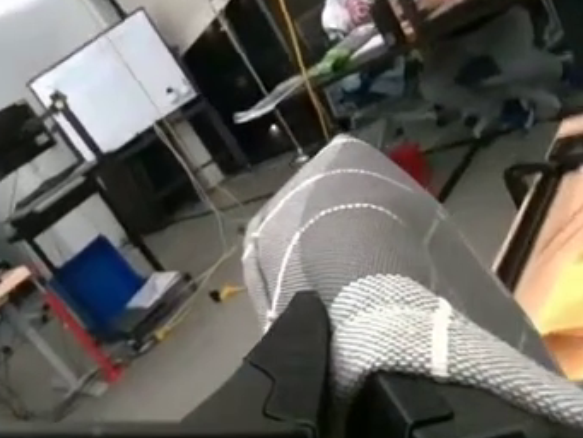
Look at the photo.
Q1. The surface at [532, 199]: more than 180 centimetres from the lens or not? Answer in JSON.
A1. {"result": false}

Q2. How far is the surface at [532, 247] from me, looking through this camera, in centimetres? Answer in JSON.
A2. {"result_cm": 74.6}

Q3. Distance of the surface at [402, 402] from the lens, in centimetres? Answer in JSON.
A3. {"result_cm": 6.6}

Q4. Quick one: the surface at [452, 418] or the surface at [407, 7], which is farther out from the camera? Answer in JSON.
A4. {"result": "surface at [407, 7]"}

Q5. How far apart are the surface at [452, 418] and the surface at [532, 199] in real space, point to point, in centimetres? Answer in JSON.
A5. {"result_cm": 84.8}

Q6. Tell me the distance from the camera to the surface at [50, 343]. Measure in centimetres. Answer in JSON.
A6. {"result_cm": 326.5}

